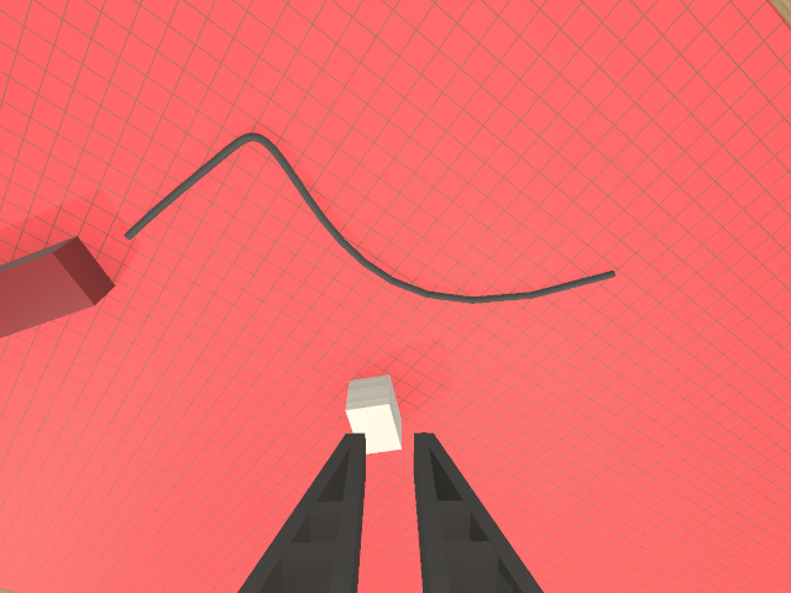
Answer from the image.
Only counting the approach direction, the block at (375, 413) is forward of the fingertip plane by 23 centimeters.
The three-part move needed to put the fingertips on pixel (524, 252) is 10 centimeters to the right, 1 centimeter up and 23 centimeters forward.
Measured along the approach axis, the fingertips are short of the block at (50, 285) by 21 centimeters.
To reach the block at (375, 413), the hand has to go left.
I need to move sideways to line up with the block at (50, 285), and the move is 23 centimeters to the left.
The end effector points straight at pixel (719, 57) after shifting 19 centimeters to the right and 14 centimeters up.
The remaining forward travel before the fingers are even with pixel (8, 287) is 21 centimeters.
